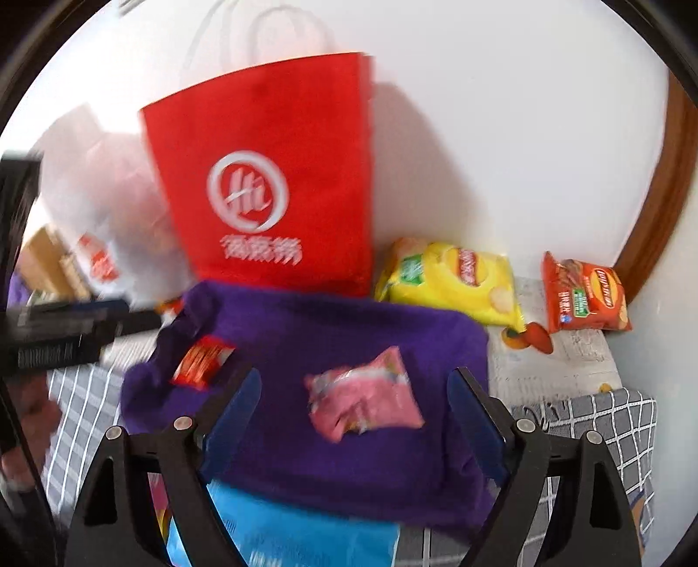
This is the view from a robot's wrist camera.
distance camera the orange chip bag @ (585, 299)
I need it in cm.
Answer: 27.7 cm
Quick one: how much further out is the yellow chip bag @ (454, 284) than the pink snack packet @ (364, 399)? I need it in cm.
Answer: 9.8 cm
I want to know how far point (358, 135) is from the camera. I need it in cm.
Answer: 17.0 cm
